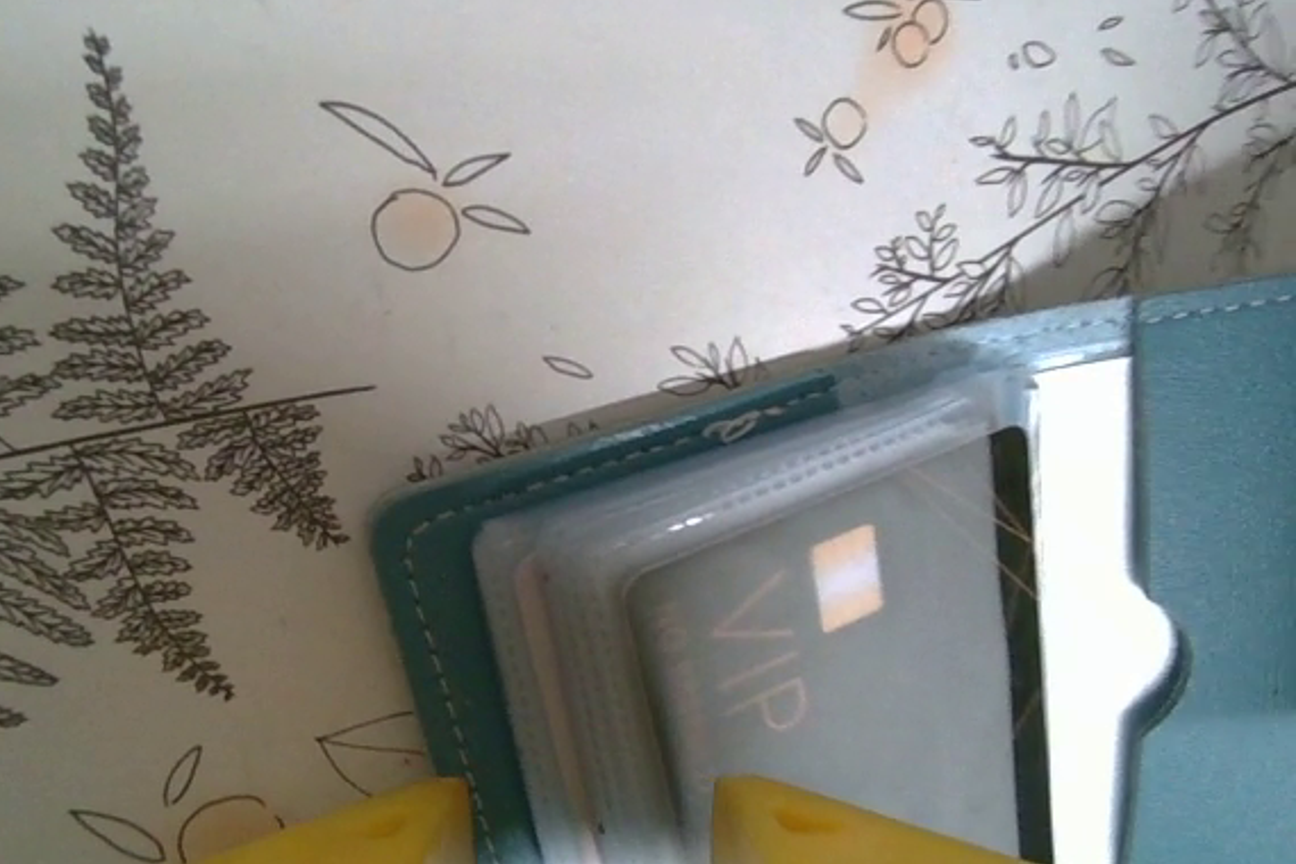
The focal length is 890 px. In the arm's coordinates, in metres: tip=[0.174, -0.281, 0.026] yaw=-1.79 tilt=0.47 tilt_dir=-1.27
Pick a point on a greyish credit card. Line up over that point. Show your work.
Greyish credit card: at (865, 653)
Where the gripper would land: (582, 802)
Offset right in the picture ≈ 0.034 m
Offset up in the picture ≈ 0.012 m
Picture right, in the arm's axes = (cos(yaw), sin(yaw)) = (cos(-1.79), sin(-1.79)) = (-0.217, -0.976)
Picture up, in the arm's axes = (-sin(yaw), cos(yaw)) = (0.976, -0.217)
Move = offset right × picture right + offset up × picture up = 0.034 × (-0.217, -0.976) + 0.012 × (0.976, -0.217) = (0.004, -0.036) m
Goal = tip + move = (0.174, -0.281) + (0.004, -0.036) = (0.178, -0.317) m
Length of the move = √(0.004² + (-0.036)²) = 0.036 m
Lined up already (within 0.02 m)? 0.036 ≥ 0.02, so no
